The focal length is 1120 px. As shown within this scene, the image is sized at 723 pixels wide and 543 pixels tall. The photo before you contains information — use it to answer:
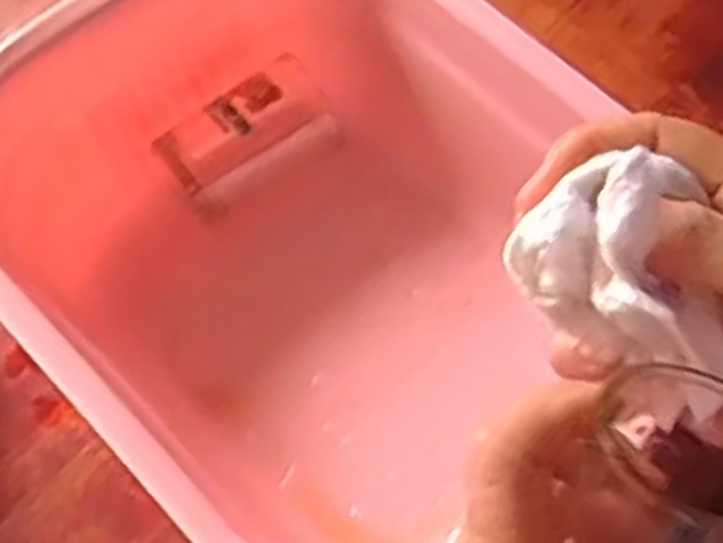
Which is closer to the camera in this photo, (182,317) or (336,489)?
(336,489)

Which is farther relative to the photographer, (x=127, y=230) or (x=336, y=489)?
(x=127, y=230)

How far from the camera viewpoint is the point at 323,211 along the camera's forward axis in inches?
22.46

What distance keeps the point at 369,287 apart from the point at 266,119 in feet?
0.309

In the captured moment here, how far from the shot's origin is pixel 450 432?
1.638 feet

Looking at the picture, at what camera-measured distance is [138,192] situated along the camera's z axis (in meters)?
0.559

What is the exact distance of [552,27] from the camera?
60.9cm

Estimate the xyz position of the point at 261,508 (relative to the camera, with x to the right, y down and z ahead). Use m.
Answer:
(-0.044, 0.105, 0.499)

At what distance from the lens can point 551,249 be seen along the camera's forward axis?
0.295 metres

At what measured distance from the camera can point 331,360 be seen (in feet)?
1.748

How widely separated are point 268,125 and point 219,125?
0.075ft

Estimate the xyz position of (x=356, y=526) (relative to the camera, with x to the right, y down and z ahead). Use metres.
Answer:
(-0.002, 0.111, 0.488)

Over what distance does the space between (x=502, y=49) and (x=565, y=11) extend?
0.158m

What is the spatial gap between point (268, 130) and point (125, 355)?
0.408ft

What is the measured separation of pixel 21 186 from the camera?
1.654ft

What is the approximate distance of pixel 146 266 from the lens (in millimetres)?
552

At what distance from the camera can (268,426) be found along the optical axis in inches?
20.39

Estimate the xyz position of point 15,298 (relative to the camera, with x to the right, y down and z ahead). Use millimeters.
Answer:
(-130, 10, 435)

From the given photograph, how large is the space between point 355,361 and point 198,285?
0.087 metres

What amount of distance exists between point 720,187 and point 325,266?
0.281 meters
